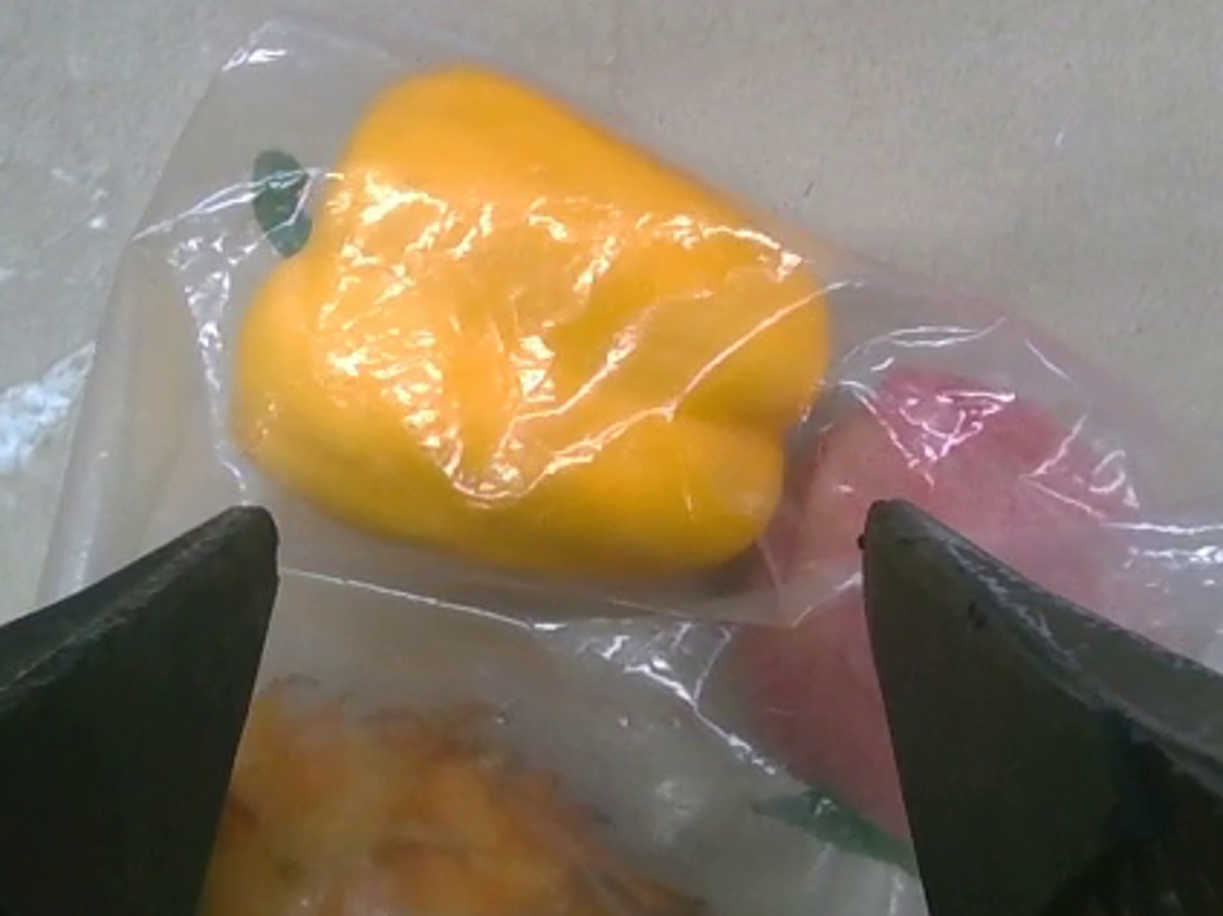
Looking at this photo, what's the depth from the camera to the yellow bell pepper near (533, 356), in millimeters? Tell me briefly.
156 mm or so.

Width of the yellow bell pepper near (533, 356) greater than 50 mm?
Yep

